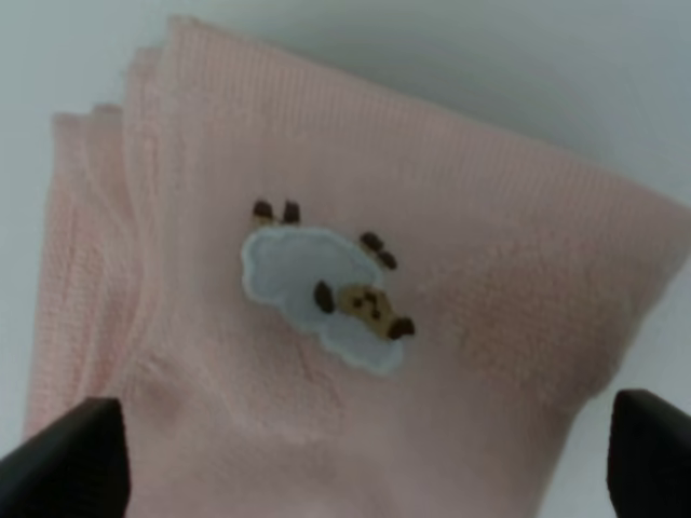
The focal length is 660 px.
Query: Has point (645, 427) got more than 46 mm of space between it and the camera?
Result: Yes.
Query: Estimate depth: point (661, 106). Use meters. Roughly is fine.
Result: 0.18 m.
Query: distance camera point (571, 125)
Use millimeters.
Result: 184 mm.
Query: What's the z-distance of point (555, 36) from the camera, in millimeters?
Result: 181 mm.
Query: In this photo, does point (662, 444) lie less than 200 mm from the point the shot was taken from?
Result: Yes.
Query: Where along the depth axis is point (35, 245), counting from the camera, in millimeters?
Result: 205 mm.
